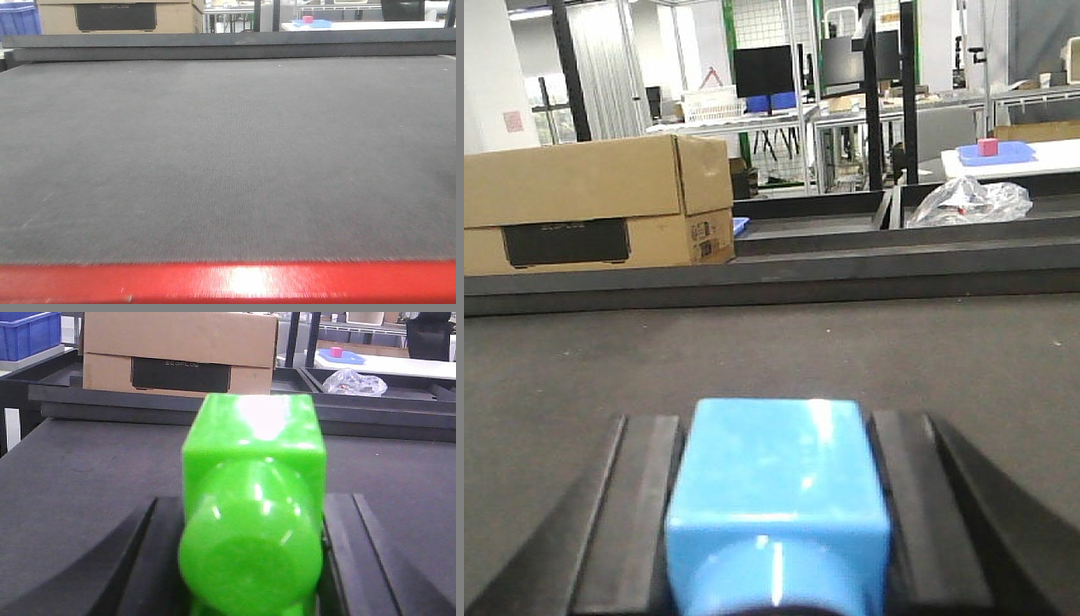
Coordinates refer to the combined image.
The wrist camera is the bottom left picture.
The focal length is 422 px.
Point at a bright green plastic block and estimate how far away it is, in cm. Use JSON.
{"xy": [252, 464], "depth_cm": 9.1}
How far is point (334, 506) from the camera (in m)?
0.104
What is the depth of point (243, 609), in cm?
8.5
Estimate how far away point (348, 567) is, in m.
0.085
